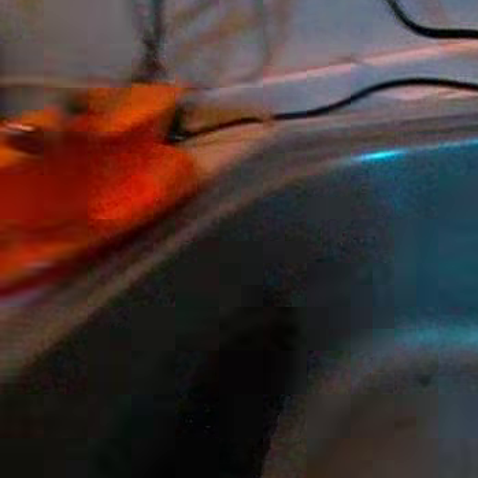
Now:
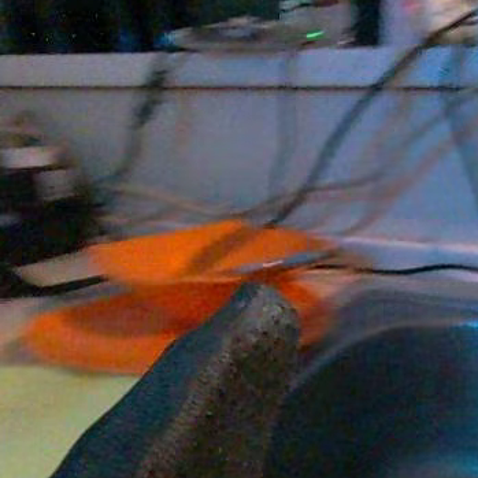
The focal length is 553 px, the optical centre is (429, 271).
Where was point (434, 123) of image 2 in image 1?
out of view
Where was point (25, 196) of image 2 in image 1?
out of view
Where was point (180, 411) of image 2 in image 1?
on the gripper
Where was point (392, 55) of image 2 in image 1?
out of view
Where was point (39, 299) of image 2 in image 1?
out of view
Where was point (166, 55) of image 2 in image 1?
out of view
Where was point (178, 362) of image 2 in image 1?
on the gripper
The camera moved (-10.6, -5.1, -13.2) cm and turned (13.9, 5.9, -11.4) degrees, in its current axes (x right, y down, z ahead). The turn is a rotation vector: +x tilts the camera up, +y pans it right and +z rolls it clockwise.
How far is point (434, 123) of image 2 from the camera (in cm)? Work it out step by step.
Same point in image 1: out of view, so can't triangulate
Depth ~ 52.9 cm
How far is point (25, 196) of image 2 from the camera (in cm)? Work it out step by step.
Same point in image 1: out of view, so can't triangulate
Depth ~ 64.2 cm
